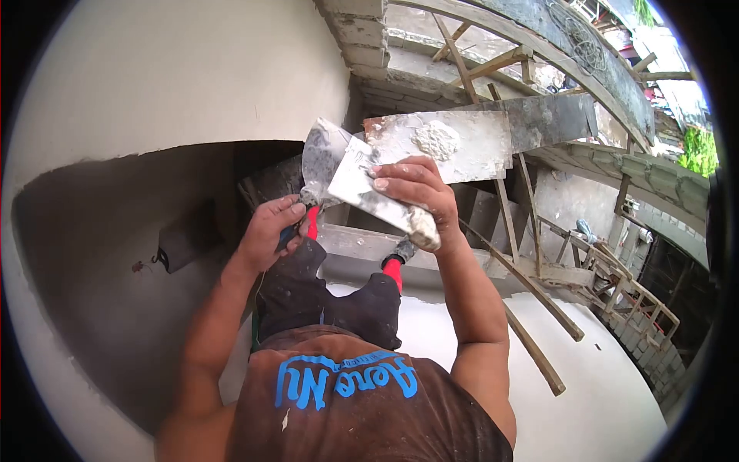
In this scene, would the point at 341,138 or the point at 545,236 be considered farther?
the point at 545,236

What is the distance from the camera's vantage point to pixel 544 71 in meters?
3.767

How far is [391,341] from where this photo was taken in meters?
0.557

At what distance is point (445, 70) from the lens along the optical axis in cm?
179.1

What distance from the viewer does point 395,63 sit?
2.005 metres

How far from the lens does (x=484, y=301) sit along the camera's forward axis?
0.308m

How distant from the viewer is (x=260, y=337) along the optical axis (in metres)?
0.475

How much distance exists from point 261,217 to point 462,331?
0.366 meters

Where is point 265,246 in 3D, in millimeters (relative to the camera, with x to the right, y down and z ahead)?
(-137, 27, 312)

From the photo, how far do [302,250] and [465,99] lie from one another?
3.631ft

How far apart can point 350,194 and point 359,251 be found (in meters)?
1.128

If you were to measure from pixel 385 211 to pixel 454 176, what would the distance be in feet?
3.368

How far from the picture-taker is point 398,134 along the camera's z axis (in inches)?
41.62

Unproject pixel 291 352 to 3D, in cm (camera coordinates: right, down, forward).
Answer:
(-10.4, 18.1, 29.8)

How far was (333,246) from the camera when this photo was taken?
4.114ft

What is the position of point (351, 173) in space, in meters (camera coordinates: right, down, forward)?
(-0.012, -0.055, 0.238)

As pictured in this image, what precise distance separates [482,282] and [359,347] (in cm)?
22.5

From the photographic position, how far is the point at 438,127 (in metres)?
1.033

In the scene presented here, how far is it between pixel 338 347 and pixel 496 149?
1.184m
